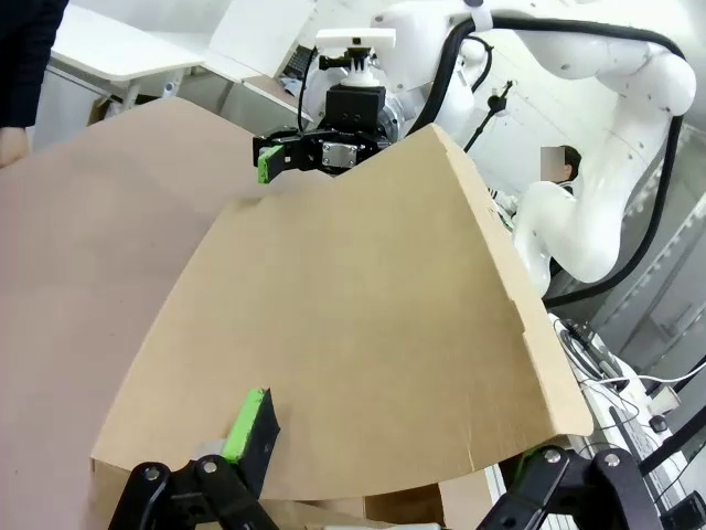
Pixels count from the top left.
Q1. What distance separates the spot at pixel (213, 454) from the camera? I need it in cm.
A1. 10.1 centimeters.

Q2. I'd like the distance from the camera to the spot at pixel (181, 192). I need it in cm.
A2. It's 45.4 centimeters away.

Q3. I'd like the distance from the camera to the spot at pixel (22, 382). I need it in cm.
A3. Maybe 18.6 centimeters.

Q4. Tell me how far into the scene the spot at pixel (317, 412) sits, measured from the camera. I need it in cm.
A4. Close to 13.9 centimeters.

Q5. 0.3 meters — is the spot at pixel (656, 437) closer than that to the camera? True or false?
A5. False.

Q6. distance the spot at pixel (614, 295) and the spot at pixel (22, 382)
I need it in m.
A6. Approximately 3.396 meters.

